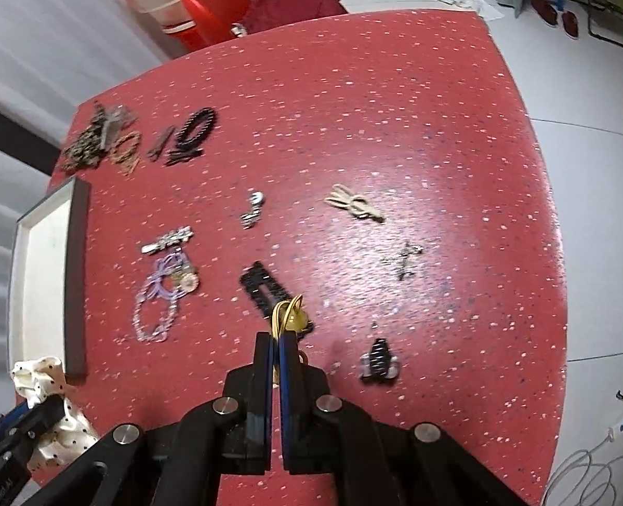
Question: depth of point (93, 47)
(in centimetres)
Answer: 66.1 centimetres.

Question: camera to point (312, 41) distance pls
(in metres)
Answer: 0.364 metres.

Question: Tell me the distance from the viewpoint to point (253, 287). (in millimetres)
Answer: 281 millimetres.

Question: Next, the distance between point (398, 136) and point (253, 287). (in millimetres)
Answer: 200 millimetres.

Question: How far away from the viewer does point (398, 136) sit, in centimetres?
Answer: 29.2 centimetres.

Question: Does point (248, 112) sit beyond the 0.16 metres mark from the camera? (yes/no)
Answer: Yes.

